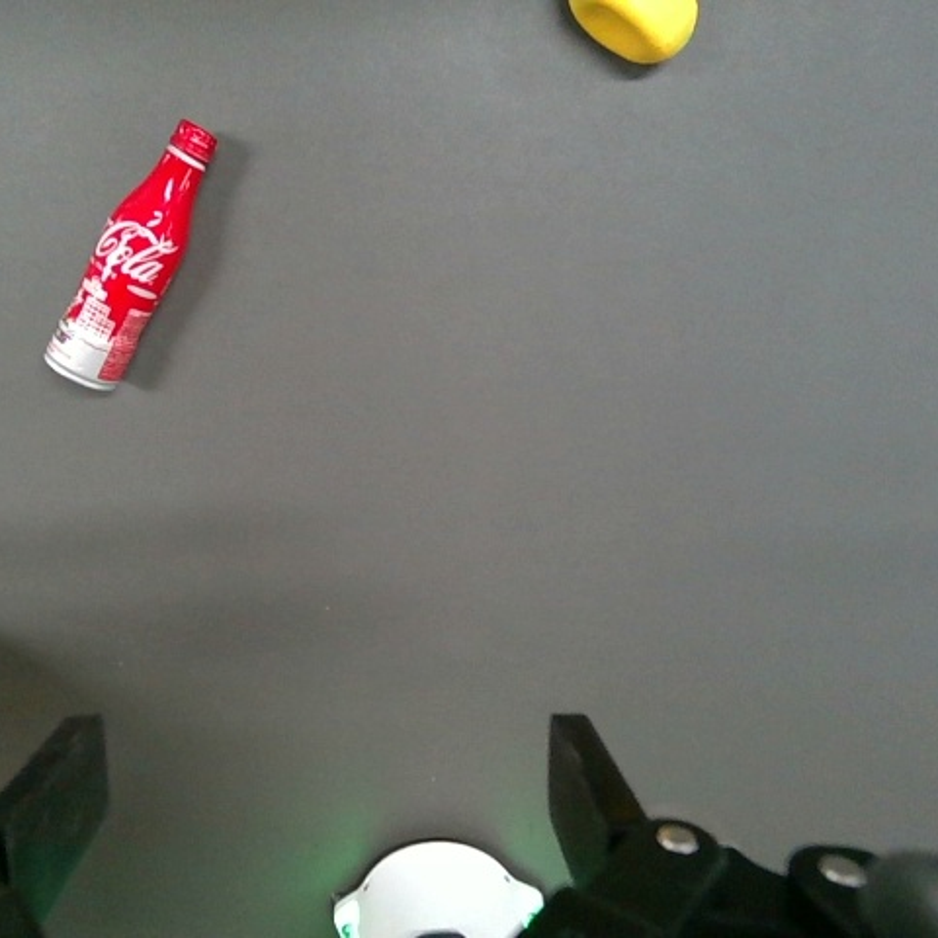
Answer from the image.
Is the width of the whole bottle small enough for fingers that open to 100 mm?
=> Yes.
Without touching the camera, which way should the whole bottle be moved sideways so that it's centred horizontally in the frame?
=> right
